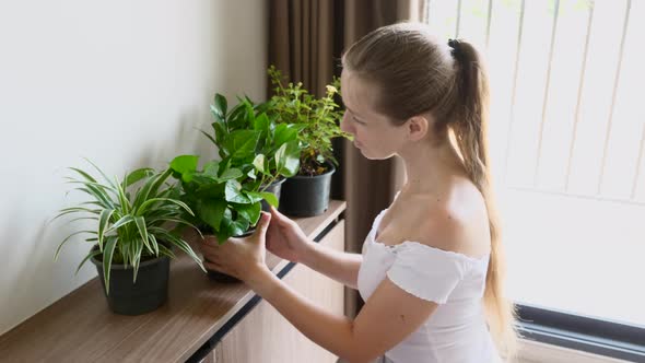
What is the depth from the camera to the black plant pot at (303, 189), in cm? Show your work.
Opposite edges: (280, 193), (330, 193)
True span across the view ≈ 15.0 cm
Span in pixels = 330 − 280 = 50 px
Focal length ≈ 550 px
Distance = focal length × true span / span in pixels = 550 × 15.0 / 50 = 165.0 cm
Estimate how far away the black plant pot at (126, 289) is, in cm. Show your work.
Opposite edges: (92, 261), (170, 261)
True span across the view ≈ 15.7 cm
Span in pixels = 170 − 92 = 78 px
Distance = focal length × true span / span in pixels = 550 × 15.7 / 78 = 110.7 cm
